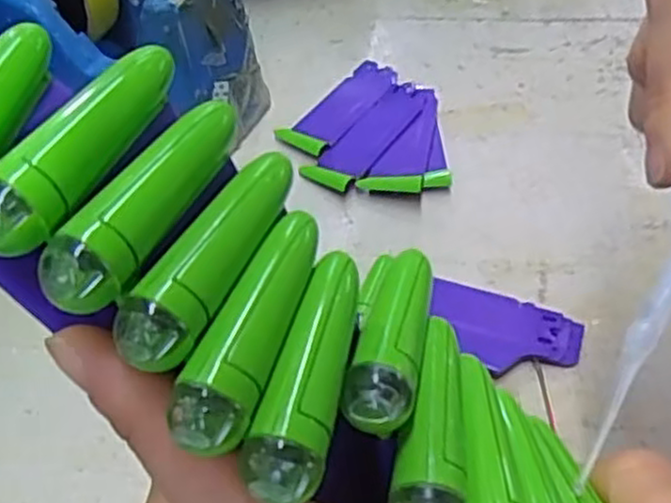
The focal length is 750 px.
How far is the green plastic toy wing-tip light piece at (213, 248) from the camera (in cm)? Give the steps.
Endpoints: (272, 151), (130, 365)
Actual size ≈ 4.1 cm
Apparent size = √((272 - 130)² + (365 - 151)²) = 257 px
Distance from the camera = focal length · actual size / apparent size = 750 · 4.1 / 257 = 12.0 cm
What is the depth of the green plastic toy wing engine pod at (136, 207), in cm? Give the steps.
Endpoints: (231, 104), (52, 305)
Actual size ≈ 4.2 cm
Apparent size = √((231 - 52)² + (305 - 104)²) = 269 px
Distance from the camera = focal length · actual size / apparent size = 750 · 4.2 / 269 = 11.7 cm
